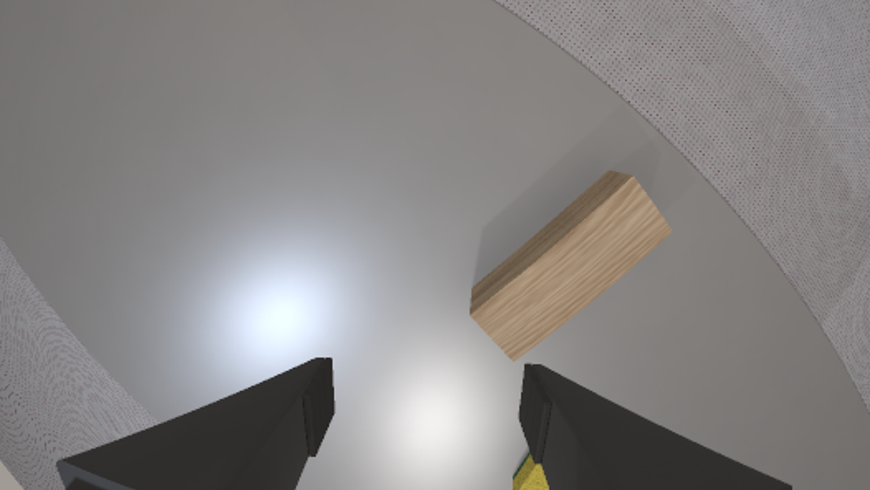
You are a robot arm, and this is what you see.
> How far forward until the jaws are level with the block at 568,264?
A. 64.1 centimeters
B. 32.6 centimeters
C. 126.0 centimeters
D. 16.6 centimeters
D.
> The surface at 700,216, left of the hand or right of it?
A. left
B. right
B.
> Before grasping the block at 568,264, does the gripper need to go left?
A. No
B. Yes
A.
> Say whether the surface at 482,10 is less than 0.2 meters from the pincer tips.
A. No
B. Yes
A.
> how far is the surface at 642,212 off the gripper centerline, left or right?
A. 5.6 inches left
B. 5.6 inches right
B.
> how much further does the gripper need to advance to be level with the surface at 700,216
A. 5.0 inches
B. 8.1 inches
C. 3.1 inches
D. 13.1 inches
B.
